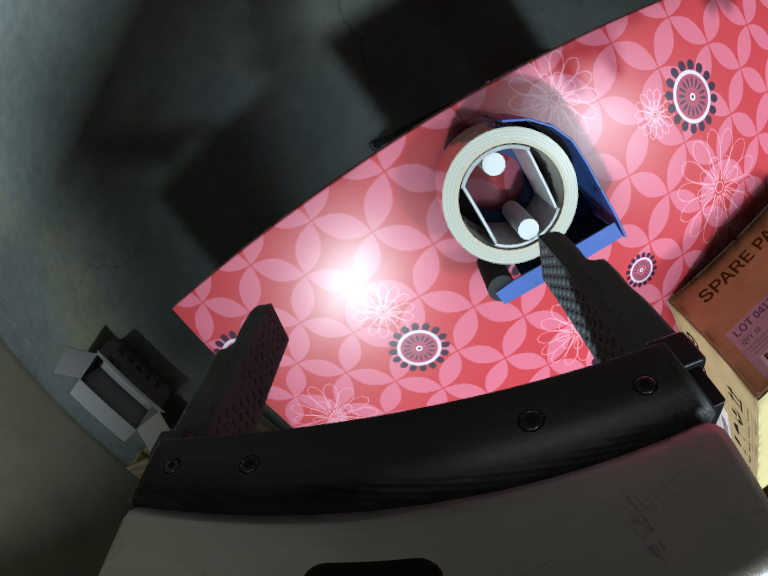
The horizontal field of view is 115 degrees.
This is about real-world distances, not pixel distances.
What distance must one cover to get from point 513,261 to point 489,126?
0.320 ft

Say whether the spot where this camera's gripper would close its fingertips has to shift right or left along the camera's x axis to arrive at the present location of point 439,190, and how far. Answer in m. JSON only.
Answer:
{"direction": "right", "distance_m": 0.030}

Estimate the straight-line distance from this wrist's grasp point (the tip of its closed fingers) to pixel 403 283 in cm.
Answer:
18.5

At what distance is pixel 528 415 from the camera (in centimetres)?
5.6

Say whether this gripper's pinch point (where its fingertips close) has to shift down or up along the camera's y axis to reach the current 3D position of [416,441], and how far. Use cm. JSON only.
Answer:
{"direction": "down", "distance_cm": 2.4}

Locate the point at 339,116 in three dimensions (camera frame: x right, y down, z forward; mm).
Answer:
(-119, -458, 950)

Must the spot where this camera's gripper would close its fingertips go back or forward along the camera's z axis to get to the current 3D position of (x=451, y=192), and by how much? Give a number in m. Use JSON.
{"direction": "forward", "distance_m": 0.092}

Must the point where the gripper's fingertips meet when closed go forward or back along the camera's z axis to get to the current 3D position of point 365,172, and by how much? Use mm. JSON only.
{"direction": "forward", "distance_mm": 139}

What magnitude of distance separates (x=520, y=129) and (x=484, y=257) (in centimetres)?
9.3

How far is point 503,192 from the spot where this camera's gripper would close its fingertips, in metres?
0.184

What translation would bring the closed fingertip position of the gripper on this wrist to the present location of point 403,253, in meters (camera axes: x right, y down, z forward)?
(0.008, -0.030, 0.171)

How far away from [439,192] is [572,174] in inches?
3.75

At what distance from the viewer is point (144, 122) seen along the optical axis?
0.948m

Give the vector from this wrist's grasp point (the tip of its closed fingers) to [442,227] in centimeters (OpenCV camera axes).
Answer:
(4.0, -5.1, 15.8)

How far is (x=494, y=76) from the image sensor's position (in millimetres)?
878

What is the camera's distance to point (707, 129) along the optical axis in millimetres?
247

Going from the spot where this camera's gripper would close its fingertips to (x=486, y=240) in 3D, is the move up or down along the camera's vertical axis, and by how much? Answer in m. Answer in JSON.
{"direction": "up", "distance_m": 0.036}

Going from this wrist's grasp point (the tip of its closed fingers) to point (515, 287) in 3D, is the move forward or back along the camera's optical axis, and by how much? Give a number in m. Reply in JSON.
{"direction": "forward", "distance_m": 0.119}

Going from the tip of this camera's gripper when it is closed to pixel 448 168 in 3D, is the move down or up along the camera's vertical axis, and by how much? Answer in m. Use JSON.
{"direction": "up", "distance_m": 0.079}

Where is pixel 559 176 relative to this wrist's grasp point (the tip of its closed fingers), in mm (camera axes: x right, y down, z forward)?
(112, -78, 85)
